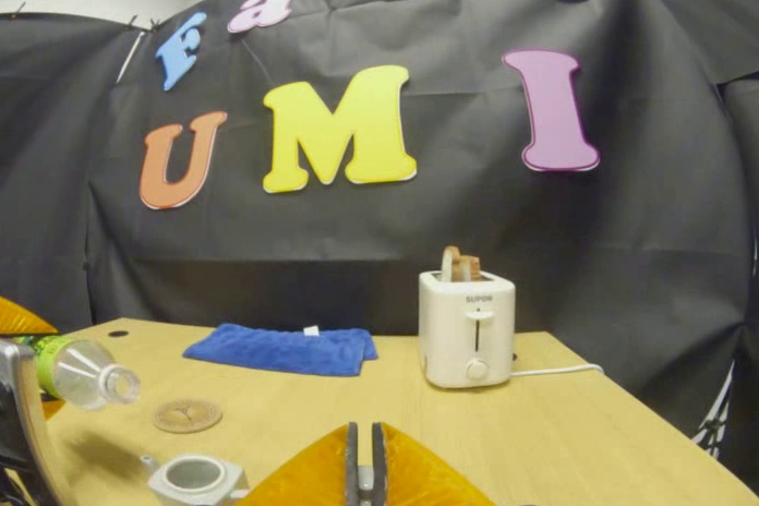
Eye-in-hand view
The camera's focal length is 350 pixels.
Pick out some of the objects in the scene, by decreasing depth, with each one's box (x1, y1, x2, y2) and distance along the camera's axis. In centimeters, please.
blue letter: [156, 12, 207, 92], 84.6 cm
orange letter: [140, 111, 228, 209], 83.6 cm
yellow letter: [263, 65, 417, 193], 67.8 cm
blue towel: [184, 324, 377, 376], 60.5 cm
purple letter: [503, 50, 600, 171], 53.4 cm
white toaster: [419, 270, 516, 388], 43.5 cm
round wooden coaster: [154, 399, 221, 433], 34.9 cm

